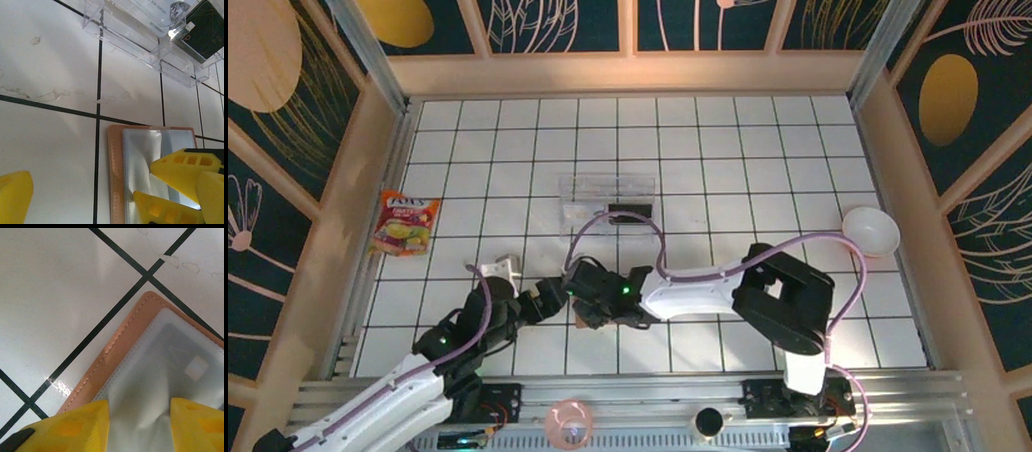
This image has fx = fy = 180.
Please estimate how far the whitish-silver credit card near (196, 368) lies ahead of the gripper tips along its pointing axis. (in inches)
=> 0.5
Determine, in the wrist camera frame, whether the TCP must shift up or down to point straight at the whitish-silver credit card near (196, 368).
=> up
